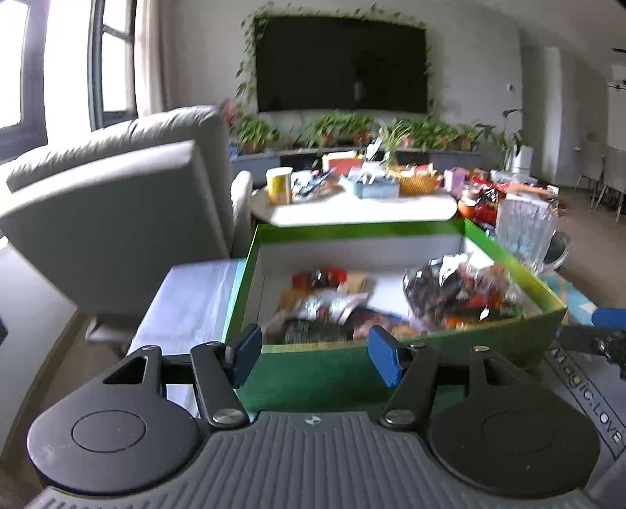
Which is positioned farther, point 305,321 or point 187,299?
point 187,299

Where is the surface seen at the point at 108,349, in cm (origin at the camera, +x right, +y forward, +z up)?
(-80.3, 91.9, -34.3)

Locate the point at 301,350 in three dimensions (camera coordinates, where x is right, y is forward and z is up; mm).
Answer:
(-7, 171, -52)

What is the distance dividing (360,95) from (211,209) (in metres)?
2.284

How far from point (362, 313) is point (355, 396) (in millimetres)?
86

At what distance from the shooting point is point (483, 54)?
2138 mm

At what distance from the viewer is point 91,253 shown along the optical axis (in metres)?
0.521

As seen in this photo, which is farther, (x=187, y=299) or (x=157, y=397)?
(x=187, y=299)

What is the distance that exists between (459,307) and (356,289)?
12.9 cm

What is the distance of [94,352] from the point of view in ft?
2.927

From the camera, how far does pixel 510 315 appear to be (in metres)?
0.191

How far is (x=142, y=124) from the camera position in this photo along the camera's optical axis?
473 millimetres

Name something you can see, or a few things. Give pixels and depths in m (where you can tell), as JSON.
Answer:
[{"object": "green box", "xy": [450, 349]}, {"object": "yellow cup", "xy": [279, 184], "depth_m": 0.934}, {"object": "white table", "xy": [352, 208], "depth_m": 0.911}, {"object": "basket", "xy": [416, 182], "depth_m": 1.006}, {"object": "grey armchair", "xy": [117, 204], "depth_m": 0.440}]

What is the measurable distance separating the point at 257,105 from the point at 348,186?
1698 mm

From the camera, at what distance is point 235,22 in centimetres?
179.1

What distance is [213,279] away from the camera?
0.377 m

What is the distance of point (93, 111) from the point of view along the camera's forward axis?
1214 millimetres

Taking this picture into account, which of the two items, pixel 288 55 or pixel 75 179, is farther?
pixel 288 55
